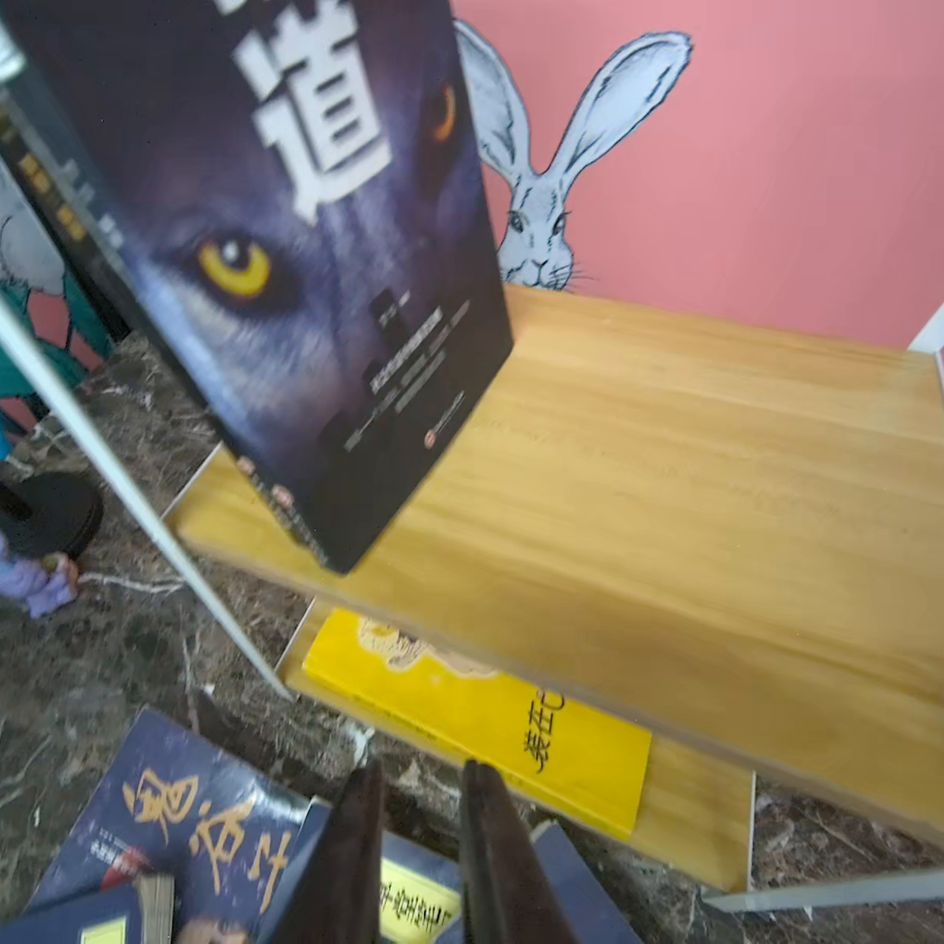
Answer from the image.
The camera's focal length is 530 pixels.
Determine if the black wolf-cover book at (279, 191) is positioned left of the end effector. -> Yes.
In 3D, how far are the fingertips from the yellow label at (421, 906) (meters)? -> About 0.255 meters.
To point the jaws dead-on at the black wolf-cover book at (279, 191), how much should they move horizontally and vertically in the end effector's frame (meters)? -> 0.035 meters left / 0.090 meters up.
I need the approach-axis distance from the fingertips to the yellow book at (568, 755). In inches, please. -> About 5.6 inches.
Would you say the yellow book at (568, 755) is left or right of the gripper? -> Right.
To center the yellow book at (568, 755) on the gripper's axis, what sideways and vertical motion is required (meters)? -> 0.088 meters right / 0.174 meters down.
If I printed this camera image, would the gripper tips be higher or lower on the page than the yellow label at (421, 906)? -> Higher.
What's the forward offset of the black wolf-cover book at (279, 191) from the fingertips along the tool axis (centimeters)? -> About 10.2 centimeters.
